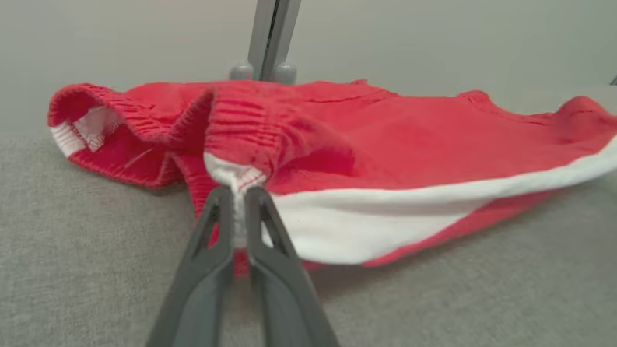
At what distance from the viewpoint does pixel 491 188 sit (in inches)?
8.03

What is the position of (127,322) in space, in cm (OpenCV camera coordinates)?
(-7.3, 6.0, 14.4)

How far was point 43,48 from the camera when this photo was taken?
442 mm

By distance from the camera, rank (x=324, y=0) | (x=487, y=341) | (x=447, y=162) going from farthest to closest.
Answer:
(x=324, y=0) > (x=447, y=162) > (x=487, y=341)

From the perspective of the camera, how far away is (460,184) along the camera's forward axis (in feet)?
0.655

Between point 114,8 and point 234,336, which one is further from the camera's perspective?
point 114,8

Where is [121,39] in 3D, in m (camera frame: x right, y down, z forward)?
(-0.251, -0.182, 0.481)

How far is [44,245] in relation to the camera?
0.159 metres

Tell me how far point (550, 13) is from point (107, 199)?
89.4cm

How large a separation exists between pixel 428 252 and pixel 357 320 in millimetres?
63

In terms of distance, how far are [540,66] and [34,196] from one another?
103.3 cm

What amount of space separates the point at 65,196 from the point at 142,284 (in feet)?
0.233

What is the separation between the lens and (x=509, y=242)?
9.44 inches

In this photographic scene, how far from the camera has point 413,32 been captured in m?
0.700

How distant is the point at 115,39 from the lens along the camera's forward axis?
0.477 m

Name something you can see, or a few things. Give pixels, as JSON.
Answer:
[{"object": "gathered waistband", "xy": [249, 123]}]

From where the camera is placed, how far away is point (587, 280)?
23.3cm

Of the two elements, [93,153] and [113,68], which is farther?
[113,68]
